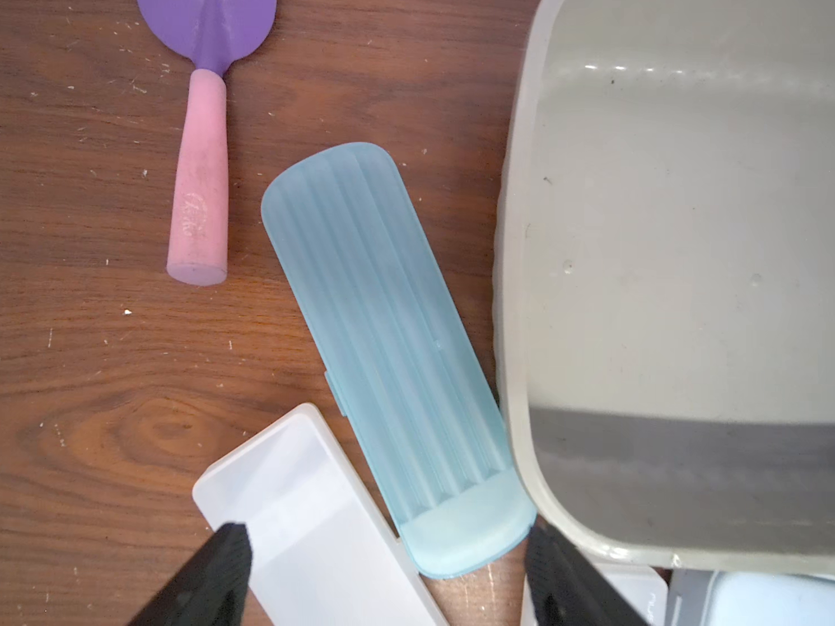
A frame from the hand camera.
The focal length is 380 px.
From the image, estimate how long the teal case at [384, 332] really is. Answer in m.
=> Probably 0.227 meters.
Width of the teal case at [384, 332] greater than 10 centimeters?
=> No
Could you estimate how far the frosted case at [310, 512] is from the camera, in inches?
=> Looks like 7.8 inches.
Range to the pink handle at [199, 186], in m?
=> The depth is 0.184 meters.
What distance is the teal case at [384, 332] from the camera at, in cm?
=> 20.6 centimeters.
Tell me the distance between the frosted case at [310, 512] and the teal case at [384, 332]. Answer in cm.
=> They're about 9.6 centimeters apart.
